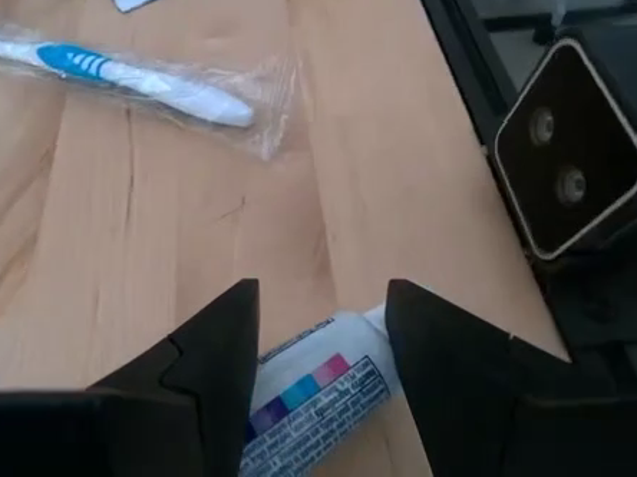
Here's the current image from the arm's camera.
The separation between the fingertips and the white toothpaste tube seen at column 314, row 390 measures 2.0 centimetres.
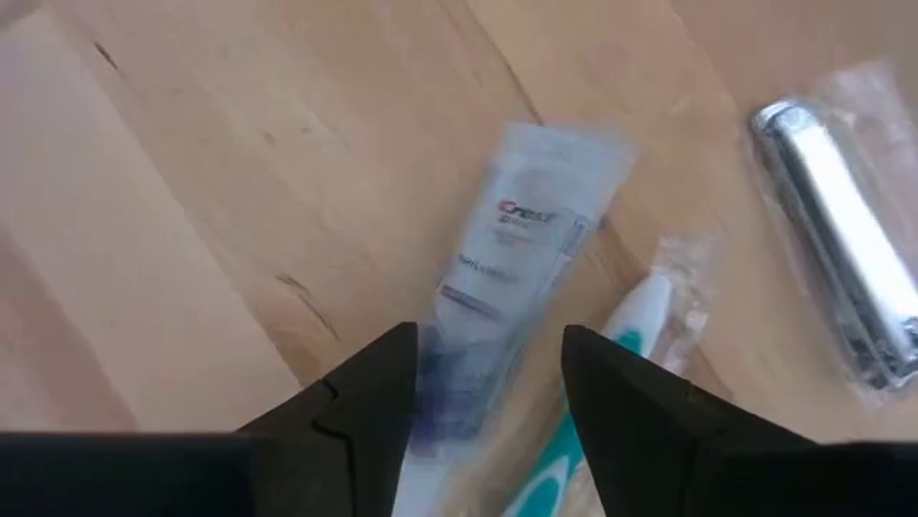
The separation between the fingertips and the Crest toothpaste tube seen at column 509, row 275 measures 1.6 centimetres.
